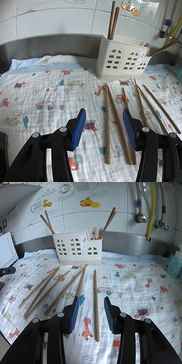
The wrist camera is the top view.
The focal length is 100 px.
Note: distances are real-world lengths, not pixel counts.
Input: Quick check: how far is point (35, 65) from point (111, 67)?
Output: Best guess: 294 millimetres.
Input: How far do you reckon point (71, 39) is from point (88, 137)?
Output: Around 330 millimetres, point to point.
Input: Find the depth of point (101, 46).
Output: The camera is 274 millimetres from point (101, 46).
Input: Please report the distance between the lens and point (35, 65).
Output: The depth is 334 millimetres.
